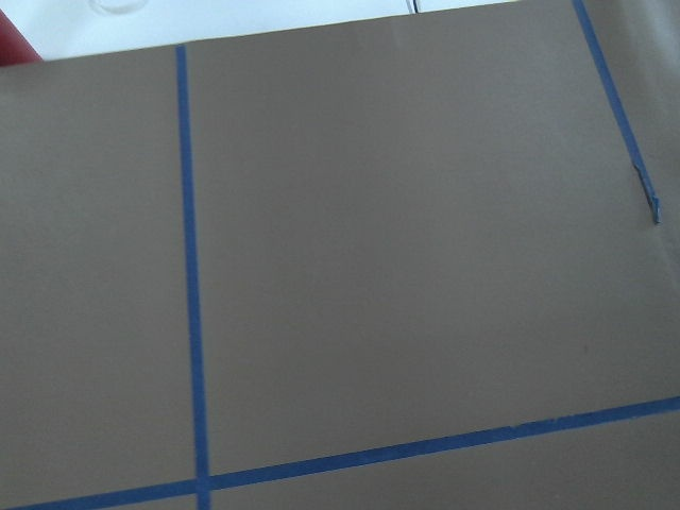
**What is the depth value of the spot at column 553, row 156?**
Depth: 0.445 meters.

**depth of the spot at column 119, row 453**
About 0.371 meters.

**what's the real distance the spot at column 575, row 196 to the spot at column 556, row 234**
Roughly 0.041 meters in a straight line.

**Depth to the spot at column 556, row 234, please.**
It's 0.424 meters away.

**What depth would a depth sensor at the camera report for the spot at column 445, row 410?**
Maybe 0.383 meters.

